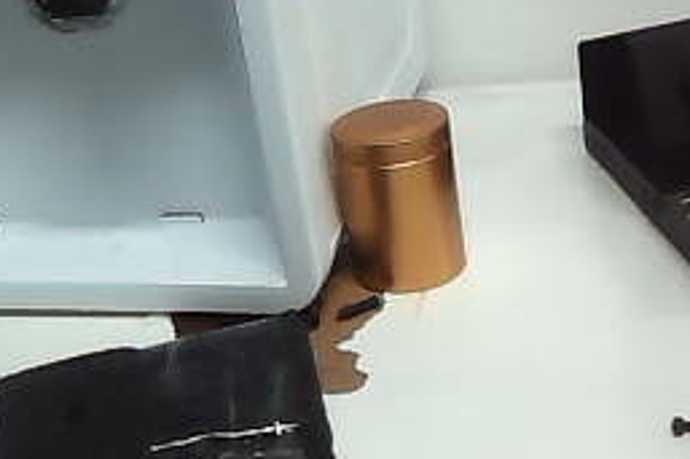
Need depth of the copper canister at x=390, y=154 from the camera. About 0.449 metres from the camera.
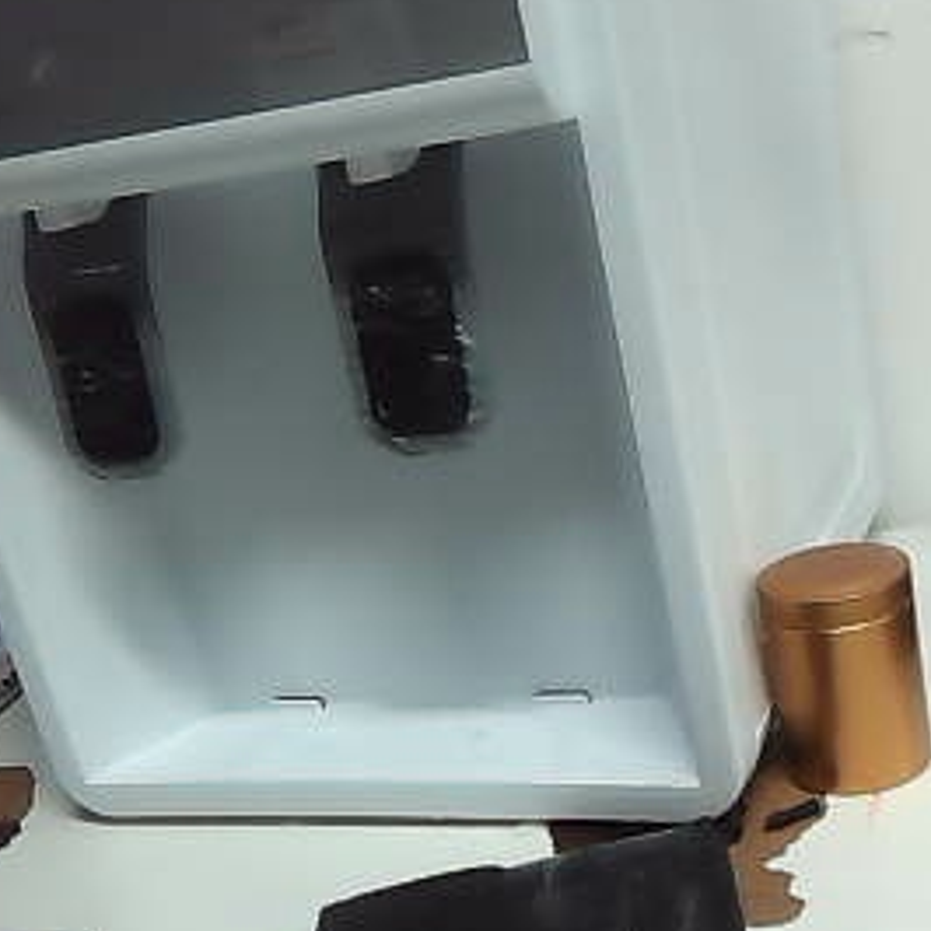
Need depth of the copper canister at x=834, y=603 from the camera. About 0.448 metres from the camera.
